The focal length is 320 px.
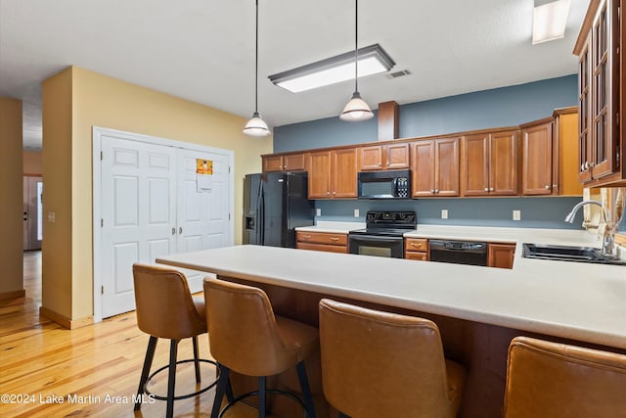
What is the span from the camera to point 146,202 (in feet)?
12.4

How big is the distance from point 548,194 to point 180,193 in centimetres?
411

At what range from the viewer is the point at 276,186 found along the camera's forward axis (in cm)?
462

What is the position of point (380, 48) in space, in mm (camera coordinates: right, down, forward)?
(544, -1303, 2639)

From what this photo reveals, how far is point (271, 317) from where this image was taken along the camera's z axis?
4.15 ft

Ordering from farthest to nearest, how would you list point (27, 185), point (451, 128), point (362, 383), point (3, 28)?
point (27, 185), point (451, 128), point (3, 28), point (362, 383)

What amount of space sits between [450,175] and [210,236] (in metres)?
3.24

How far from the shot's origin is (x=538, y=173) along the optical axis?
3252 mm

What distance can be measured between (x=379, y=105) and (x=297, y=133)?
5.21 feet

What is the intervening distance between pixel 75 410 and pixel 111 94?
2.97 m

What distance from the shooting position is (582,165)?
1.85 meters

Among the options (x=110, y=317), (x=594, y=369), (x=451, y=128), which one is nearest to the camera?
(x=594, y=369)

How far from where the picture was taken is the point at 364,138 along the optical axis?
4.78 metres

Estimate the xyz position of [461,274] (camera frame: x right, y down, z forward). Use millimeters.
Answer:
(673, 297, 1475)

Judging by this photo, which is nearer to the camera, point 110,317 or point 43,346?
point 43,346

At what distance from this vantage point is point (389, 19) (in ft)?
7.94

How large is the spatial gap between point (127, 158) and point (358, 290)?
3.39 metres

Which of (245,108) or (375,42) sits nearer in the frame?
(375,42)

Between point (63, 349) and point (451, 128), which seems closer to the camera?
point (63, 349)

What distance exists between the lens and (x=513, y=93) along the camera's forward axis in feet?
12.2

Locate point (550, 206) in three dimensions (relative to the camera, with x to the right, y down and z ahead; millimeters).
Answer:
(2574, -32, 3525)

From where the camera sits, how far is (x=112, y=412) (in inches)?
75.9

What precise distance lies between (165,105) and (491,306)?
413cm
